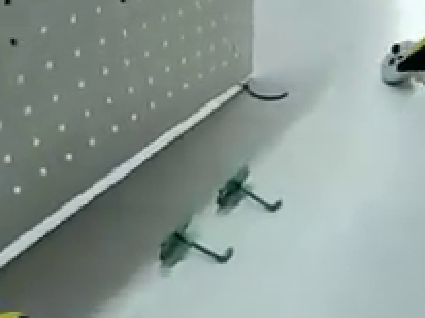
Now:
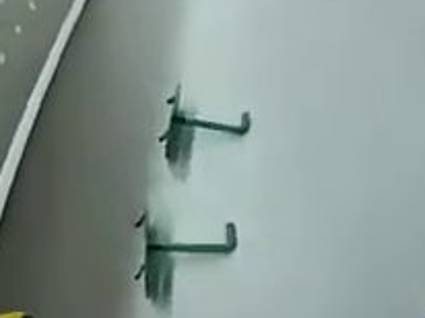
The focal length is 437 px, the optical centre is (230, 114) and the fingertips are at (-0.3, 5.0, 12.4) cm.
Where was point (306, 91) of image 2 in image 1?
[330, 204]
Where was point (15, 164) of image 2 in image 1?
[109, 183]
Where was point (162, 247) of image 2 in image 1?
[186, 241]
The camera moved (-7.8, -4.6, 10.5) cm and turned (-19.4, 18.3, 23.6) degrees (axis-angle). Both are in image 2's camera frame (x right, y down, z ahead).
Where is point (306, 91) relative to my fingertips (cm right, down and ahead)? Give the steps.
Same point in image 1: (330, 204)
Lens distortion: small
Corrected for the turn = (330, 204) rotated by (19.4, -18.3, -23.6) degrees = (188, 39)
Disparity in x = 188 - 306 = -118 px
Pixels from centre = 188 - 230 = -42 px
Depth = (focal length * move right - pixels from centre * move ahead) / disparity = (437 * (-7.8) - (-42) * 10.5) / (-118) = (-3408.6 - (-441)) / (-118) = -2967.6 / (-118) = 25.1 cm
Right of the camera = (x - centre x) * depth / focal length = (306 - 230) * 25.1 / 437 = 4.4 cm
Down from the camera = (y - centre y) * depth / focal length = (91 - 114) * 25.1 / 437 = -1.3 cm
From the fingertips = (right, down, depth) - fingertips = (4.4, -1.3, 25.1) - (-0.3, 5.0, 12.4) = (4.7, -6.3, 12.7) cm
If I closed now, would that point be between the fingertips? no
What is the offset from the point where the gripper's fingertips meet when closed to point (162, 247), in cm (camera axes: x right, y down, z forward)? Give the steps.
Same point in image 1: (186, 241)
Lens distortion: small
Corrected for the turn = (186, 241) rotated by (19.4, -18.3, -23.6) degrees = (71, 132)
Disparity in y = 132 - 247 = -115 px
Pixels from centre = 132 - 114 = 18 px
Depth = (focal length * move down - pixels from centre * move ahead) / disparity = (437 * (-4.6) - 18 * 10.5) / (-115) = (-2010.2 - 189) / (-115) = -2199.2 / (-115) = 19.1 cm
Right of the camera ≈ -3.1 cm
Down from the camera ≈ 6.1 cm
From the fingertips = (right, down, depth) - fingertips = (-3.1, 6.1, 19.1) - (-0.3, 5.0, 12.4) = (-2.8, 1.1, 6.7) cm
If I closed now, would that point be between the fingertips? no
